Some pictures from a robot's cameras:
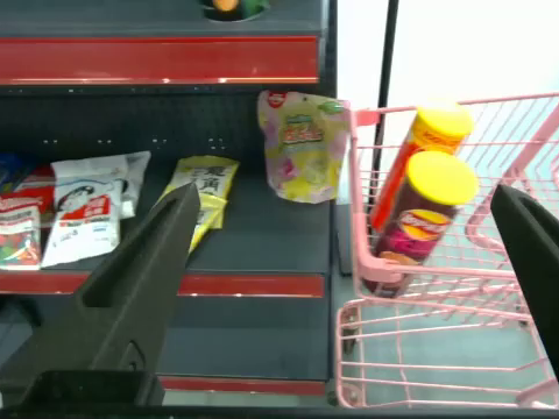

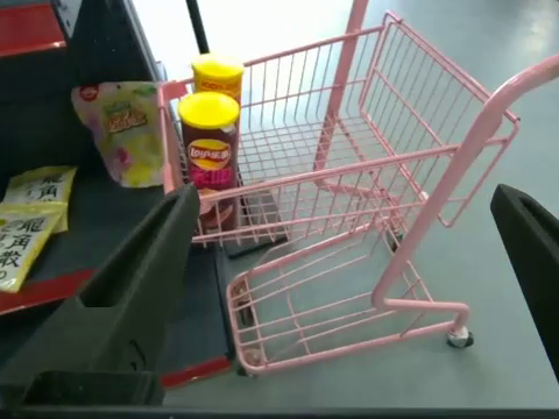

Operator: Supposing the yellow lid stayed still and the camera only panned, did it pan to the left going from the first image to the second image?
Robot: No
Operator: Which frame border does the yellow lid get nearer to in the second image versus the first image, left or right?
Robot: Left
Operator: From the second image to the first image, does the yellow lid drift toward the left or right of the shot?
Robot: Right
